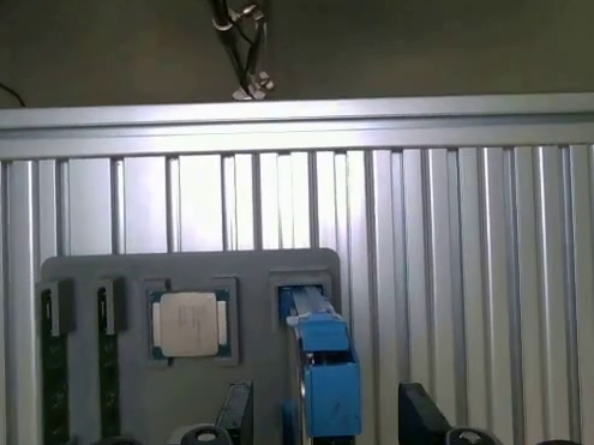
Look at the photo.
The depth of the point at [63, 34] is 45 inches.
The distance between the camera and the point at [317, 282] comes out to 11 inches.
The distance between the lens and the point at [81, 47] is 45 inches.
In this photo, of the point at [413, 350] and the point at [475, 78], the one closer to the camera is the point at [413, 350].
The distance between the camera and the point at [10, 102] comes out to 45 inches.
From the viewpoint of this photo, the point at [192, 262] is 13 inches away.
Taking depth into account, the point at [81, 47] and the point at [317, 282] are 44 inches apart.
